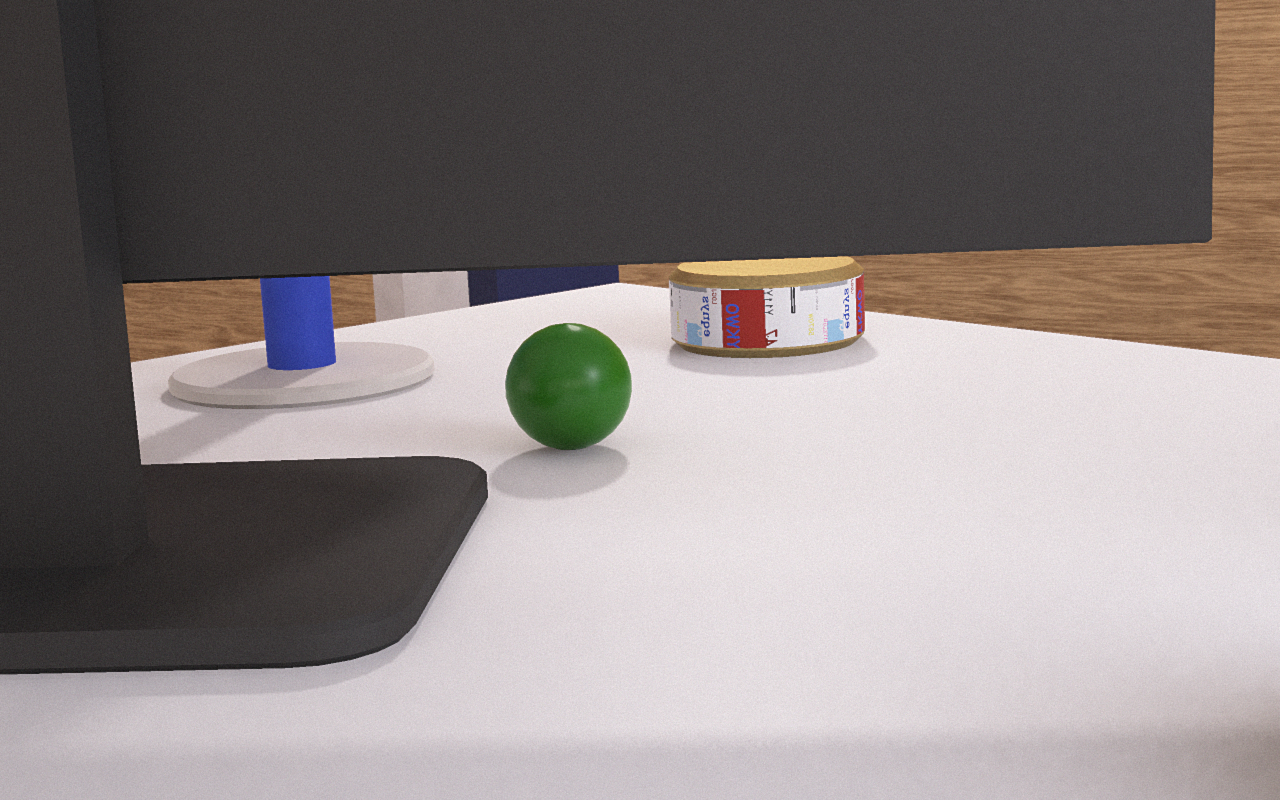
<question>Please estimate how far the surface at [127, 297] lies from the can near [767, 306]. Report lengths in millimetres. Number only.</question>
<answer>4127</answer>
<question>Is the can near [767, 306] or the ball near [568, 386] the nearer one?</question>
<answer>ball</answer>
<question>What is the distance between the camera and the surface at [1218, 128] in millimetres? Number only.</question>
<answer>3126</answer>
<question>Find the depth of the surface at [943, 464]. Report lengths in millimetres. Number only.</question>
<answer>578</answer>
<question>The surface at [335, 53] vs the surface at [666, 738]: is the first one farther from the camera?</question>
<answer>yes</answer>
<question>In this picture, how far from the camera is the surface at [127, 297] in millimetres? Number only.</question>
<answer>4658</answer>
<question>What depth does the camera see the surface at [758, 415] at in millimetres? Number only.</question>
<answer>662</answer>
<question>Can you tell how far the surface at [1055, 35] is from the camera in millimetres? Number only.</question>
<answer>457</answer>
